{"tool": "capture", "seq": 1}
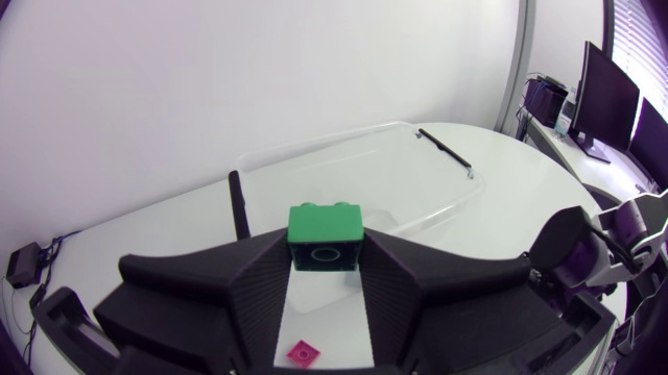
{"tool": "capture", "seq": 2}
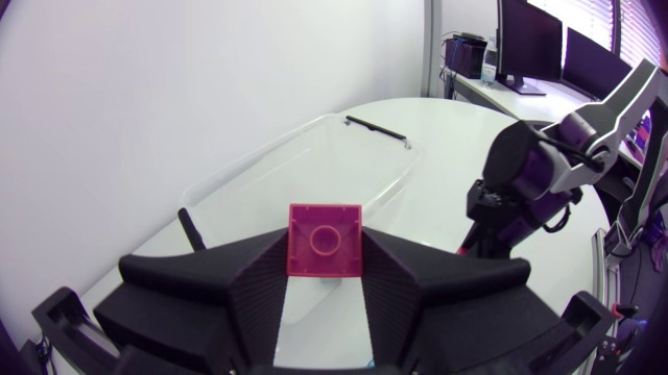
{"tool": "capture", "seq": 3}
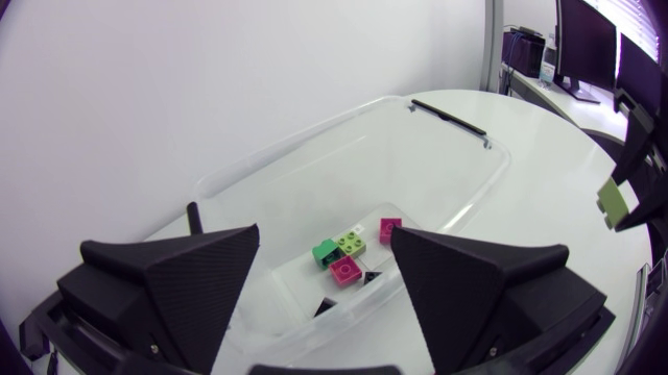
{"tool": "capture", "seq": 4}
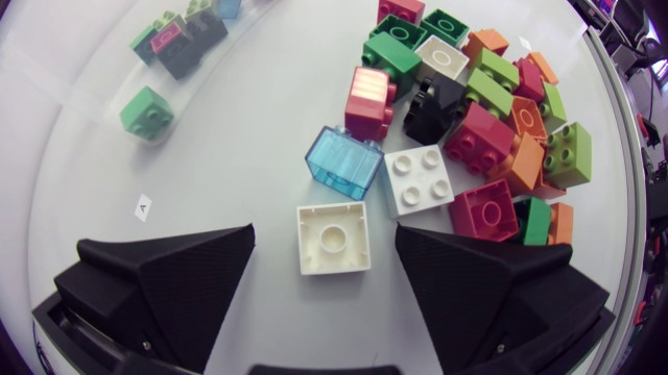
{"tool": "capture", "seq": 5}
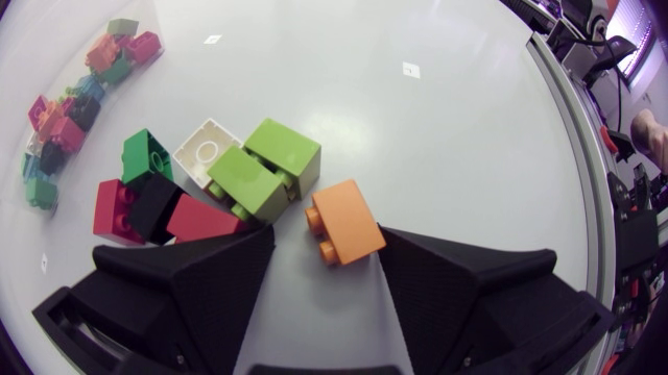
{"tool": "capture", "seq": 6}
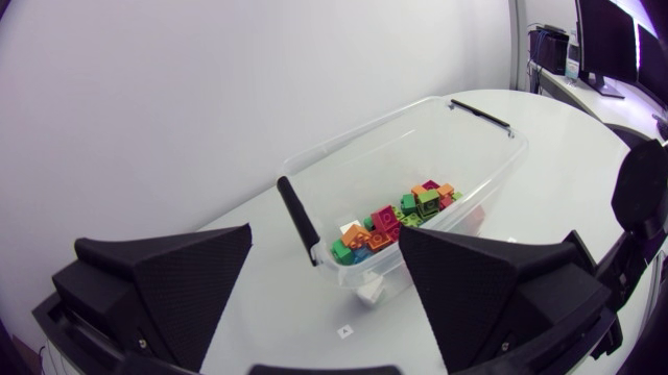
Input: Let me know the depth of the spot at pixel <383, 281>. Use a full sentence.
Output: The scene depth at the spot at pixel <383, 281> is 9 inches.
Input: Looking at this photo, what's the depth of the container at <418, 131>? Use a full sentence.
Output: The estimated depth of the container at <418, 131> from the camera is 14 inches.
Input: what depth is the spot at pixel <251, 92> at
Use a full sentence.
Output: The estimated depth of the spot at pixel <251, 92> from the camera is 18 inches.
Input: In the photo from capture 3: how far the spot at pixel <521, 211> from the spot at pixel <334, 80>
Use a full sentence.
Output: As the crow flies, the spot at pixel <521, 211> to the spot at pixel <334, 80> is 20 inches.
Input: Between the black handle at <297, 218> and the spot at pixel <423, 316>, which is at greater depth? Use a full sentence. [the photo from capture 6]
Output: Ranking the black handle at <297, 218> and the spot at pixel <423, 316> by depth, the farther comes out as the spot at pixel <423, 316>.
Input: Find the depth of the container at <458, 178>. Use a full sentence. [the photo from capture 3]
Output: The container at <458, 178> sits 10 inches from the camera.
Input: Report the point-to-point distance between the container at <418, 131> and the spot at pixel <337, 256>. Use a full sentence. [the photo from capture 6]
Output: The distance from the container at <418, 131> to the spot at pixel <337, 256> is 9 inches.
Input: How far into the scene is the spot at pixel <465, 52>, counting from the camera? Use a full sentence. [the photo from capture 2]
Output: The scene depth at the spot at pixel <465, 52> is 40 inches.
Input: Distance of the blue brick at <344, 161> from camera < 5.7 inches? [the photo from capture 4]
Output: yes
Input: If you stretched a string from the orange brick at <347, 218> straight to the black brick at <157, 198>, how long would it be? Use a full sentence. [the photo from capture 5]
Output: The segment joining the orange brick at <347, 218> and the black brick at <157, 198> has a length of 3 inches.
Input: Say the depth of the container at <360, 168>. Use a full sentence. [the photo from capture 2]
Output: In camera coordinates, the container at <360, 168> has a depth of 15 inches.
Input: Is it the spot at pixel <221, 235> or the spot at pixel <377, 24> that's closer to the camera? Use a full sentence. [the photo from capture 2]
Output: Checking the spot at pixel <221, 235> against the spot at pixel <377, 24>, the one with less depth is the spot at pixel <221, 235>.
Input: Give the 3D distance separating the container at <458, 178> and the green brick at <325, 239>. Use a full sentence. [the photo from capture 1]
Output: The segment joining the container at <458, 178> and the green brick at <325, 239> has a length of 10 inches.
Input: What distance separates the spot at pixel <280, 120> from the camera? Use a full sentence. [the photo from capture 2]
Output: Measured from the camera, the spot at pixel <280, 120> is 26 inches away.
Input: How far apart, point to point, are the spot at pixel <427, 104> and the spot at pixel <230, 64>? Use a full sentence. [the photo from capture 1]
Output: The distance from the spot at pixel <427, 104> to the spot at pixel <230, 64> is 26 inches.
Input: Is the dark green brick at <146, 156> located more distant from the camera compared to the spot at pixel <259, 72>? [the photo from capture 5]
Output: no
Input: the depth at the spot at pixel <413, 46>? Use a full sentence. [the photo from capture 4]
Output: Seen from the camera, the spot at pixel <413, 46> lies at a depth of 6 inches.
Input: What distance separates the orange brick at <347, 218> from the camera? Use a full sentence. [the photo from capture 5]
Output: The range from the camera to the orange brick at <347, 218> is 4 inches.
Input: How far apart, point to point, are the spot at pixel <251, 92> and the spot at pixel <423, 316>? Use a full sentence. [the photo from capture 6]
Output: Between the spot at pixel <251, 92> and the spot at pixel <423, 316>, the distance is 20 inches.
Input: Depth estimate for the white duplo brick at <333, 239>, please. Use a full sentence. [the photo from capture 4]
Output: In camera coordinates, the white duplo brick at <333, 239> has a depth of 4 inches.
